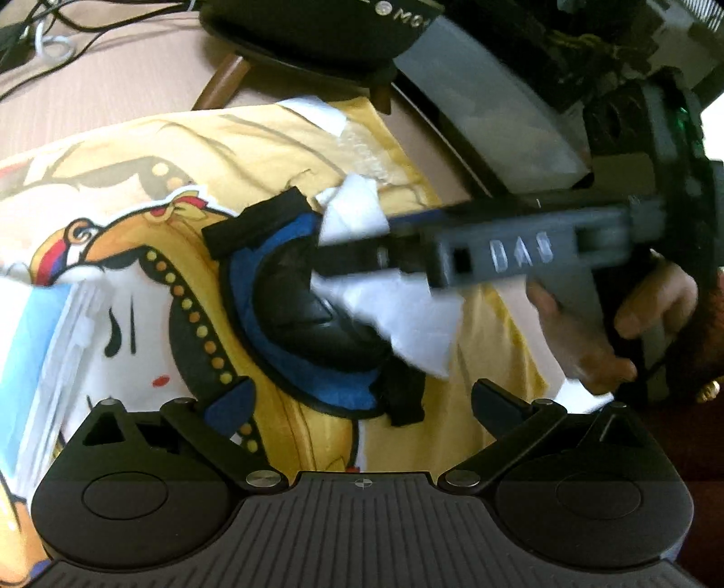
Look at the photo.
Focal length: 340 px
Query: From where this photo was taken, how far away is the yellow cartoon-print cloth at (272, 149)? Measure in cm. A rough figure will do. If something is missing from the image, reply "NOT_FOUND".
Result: roughly 22 cm
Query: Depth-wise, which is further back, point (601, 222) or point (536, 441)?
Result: point (601, 222)
